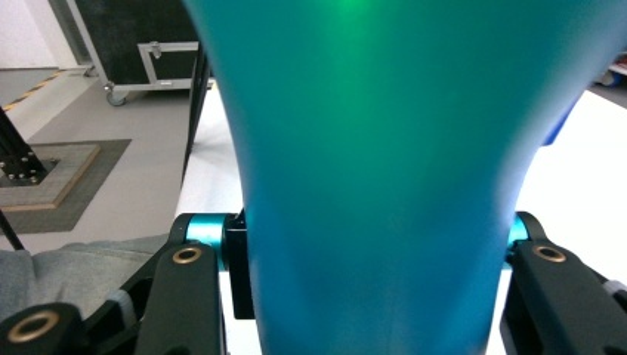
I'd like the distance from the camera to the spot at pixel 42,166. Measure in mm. about 1344 millimeters
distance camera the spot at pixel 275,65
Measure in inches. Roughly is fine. about 2 inches
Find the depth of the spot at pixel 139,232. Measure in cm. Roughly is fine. about 112 centimeters
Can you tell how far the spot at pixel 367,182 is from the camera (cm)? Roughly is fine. about 5 centimeters
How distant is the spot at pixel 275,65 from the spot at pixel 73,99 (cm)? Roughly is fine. about 248 centimeters
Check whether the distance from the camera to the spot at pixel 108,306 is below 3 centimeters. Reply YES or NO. NO
